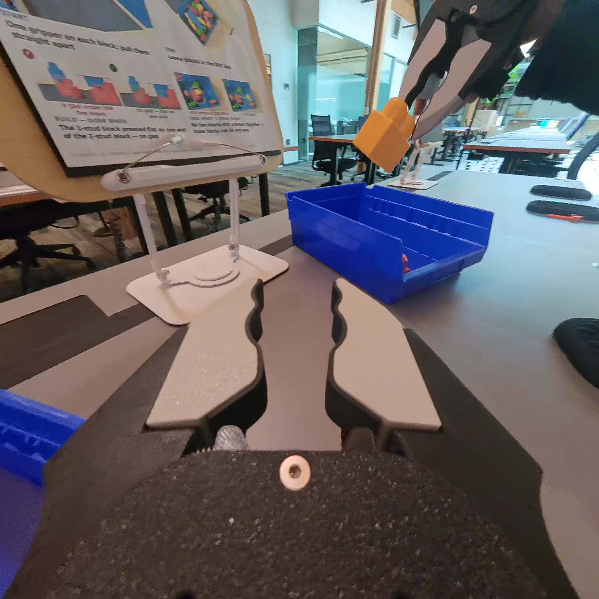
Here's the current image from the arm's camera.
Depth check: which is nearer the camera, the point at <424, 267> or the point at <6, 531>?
point at <6, 531>
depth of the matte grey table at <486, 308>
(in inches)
13.9
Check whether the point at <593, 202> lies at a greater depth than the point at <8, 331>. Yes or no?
Yes
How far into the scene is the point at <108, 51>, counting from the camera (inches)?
9.7
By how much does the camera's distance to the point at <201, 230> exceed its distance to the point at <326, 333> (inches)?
89.2
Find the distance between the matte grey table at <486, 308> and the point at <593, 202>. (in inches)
39.6
